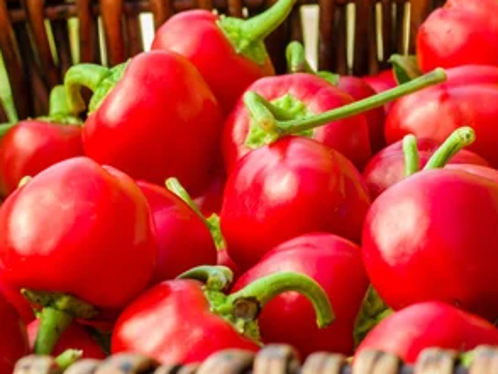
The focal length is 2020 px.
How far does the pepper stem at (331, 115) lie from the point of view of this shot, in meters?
Looks like 0.526m.
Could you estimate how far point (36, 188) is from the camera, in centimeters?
Depth: 47.5cm.
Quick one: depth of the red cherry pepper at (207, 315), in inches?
I'd say 17.9in.
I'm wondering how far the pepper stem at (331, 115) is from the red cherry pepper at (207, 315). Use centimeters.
Straight line: 8.8cm.
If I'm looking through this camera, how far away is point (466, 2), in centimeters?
I'd estimate 60.3cm.
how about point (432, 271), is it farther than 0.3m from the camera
yes
